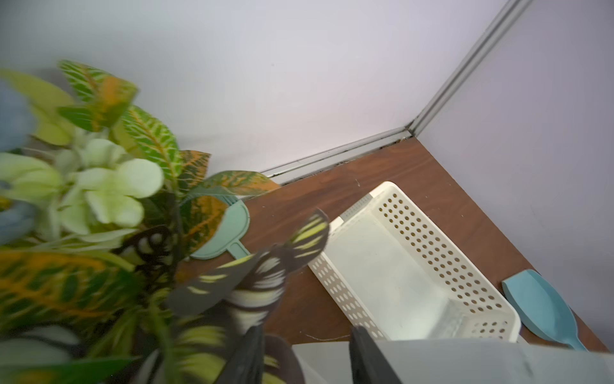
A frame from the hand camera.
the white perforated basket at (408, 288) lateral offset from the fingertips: 18.8 centimeters right.
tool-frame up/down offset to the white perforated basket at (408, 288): 21.6 centimeters down.
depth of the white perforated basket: 40.1 centimeters.
